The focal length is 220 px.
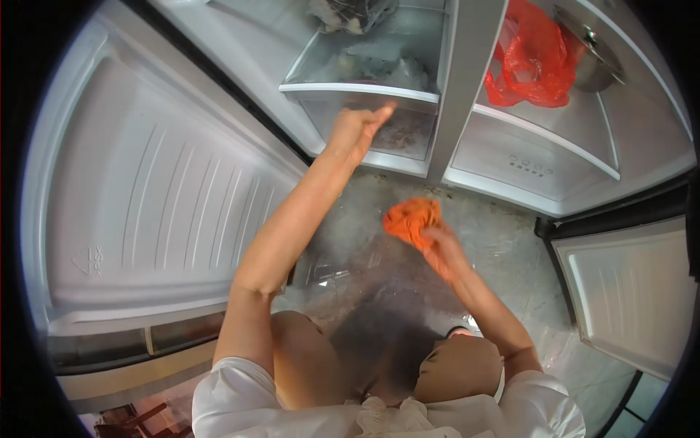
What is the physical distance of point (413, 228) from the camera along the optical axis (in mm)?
396

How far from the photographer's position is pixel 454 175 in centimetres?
52.5

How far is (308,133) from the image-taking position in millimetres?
505

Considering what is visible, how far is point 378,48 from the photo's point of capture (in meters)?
0.33

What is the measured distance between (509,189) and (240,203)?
649 millimetres

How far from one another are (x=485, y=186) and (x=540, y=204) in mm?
186

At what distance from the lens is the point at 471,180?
20.54 inches

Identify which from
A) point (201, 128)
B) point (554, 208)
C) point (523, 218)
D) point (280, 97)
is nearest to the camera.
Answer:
point (201, 128)

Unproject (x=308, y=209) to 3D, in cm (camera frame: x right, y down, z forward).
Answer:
(-7.5, -2.1, 29.6)

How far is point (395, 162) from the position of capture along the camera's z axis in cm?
55.9

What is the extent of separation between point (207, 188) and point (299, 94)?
0.28m

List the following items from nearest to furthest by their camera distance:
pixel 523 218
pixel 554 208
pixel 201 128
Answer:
pixel 201 128 < pixel 554 208 < pixel 523 218

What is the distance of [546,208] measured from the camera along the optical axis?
47.4 centimetres

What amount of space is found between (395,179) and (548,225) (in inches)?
20.34

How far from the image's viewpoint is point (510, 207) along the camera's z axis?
1.911 feet

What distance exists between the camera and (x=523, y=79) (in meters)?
0.20

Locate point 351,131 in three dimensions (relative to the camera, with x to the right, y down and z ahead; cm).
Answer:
(-1.8, -13.3, 29.7)

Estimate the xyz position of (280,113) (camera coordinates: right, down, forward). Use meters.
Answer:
(-0.184, -0.247, 0.426)

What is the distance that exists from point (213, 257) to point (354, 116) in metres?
0.34

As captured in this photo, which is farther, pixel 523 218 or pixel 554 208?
pixel 523 218

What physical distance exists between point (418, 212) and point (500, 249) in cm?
36.3

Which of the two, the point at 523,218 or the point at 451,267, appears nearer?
the point at 451,267
